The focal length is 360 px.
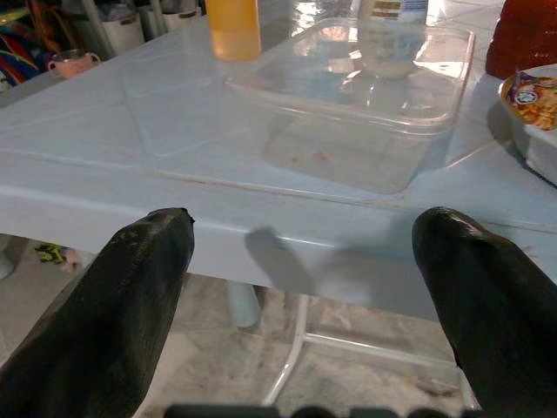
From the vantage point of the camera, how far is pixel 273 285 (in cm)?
17.7

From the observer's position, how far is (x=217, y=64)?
35.0cm

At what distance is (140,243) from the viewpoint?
0.243 feet

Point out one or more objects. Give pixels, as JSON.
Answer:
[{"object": "clear plastic tray", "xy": [365, 77]}]

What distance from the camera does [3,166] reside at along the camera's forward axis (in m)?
0.210

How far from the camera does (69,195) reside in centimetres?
18.7

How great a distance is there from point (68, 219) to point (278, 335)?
0.796 m

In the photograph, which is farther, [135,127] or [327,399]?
[327,399]

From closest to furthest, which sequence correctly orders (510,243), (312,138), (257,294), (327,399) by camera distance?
(510,243)
(312,138)
(327,399)
(257,294)

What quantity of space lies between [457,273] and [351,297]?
9.3 cm

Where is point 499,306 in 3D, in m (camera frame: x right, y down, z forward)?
(0.040, 0.018, 0.065)

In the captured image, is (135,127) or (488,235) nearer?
(488,235)

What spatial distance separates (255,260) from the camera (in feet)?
0.558

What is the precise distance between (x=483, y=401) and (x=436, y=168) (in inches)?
5.88

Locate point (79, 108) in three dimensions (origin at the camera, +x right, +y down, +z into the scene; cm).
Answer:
(-15.9, -8.0, 27.5)

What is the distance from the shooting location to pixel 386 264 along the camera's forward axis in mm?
151

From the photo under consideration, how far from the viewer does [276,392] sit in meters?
0.779

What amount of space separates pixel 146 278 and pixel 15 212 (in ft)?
0.589
